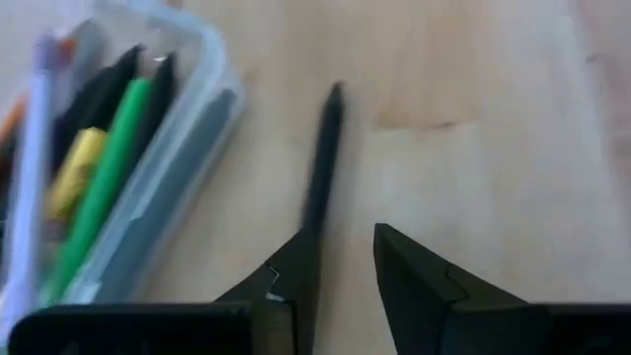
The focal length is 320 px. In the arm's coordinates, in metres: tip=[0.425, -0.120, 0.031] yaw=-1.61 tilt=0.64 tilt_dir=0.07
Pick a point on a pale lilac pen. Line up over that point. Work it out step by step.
Pale lilac pen: pixel (30, 182)
Where the gripper would land: (347, 242)
Error right in the picture ≈ -0.129 m
Error up in the picture ≈ 0.024 m
Picture right, in the arm's axes = (cos(yaw), sin(yaw)) = (cos(-1.61), sin(-1.61)) = (-0.039, -0.999)
Picture up, in the arm's axes = (-sin(yaw), cos(yaw)) = (0.999, -0.039)
Move = error right × picture right + error up × picture up = -0.129 × (-0.039, -0.999) + 0.024 × (0.999, -0.039) = (0.029, 0.128) m
Goal = tip + move = (0.425, -0.120) + (0.029, 0.128) = (0.454, 0.008) m
Distance to move = √(0.029² + 0.128²) = 0.131 m
Lined up already (within 0.02 m)? 0.131 ≥ 0.02, so no
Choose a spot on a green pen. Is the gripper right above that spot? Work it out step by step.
Green pen: pixel (108, 177)
Where the gripper would land: (347, 242)
Error right in the picture ≈ -0.101 m
Error up in the picture ≈ 0.028 m
Picture right, in the arm's axes = (cos(yaw), sin(yaw)) = (cos(-1.61), sin(-1.61)) = (-0.039, -0.999)
Picture up, in the arm's axes = (-sin(yaw), cos(yaw)) = (0.999, -0.039)
Move = error right × picture right + error up × picture up = -0.101 × (-0.039, -0.999) + 0.028 × (0.999, -0.039) = (0.032, 0.100) m
Goal = tip + move = (0.425, -0.120) + (0.032, 0.100) = (0.457, -0.020) m
Distance to move = √(0.032² + 0.100²) = 0.105 m
Lined up (within 0.02 m)? 0.105 ≥ 0.02, so no
